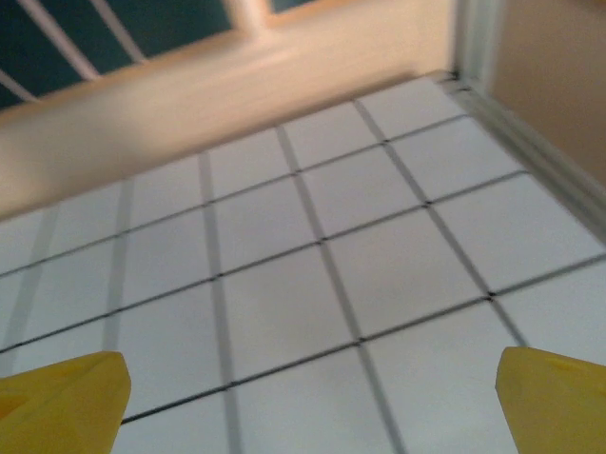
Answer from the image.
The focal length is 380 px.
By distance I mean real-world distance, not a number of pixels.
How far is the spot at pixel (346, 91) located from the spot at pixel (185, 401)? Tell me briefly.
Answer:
Approximately 15.8 inches.
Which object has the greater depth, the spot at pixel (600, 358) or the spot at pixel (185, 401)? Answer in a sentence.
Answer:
The spot at pixel (185, 401) is the farther one.
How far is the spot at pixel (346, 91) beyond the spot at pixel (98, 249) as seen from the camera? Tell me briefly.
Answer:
Something like 3.8 inches.
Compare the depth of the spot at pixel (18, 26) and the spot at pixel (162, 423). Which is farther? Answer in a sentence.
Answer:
The spot at pixel (18, 26), it's more distant.
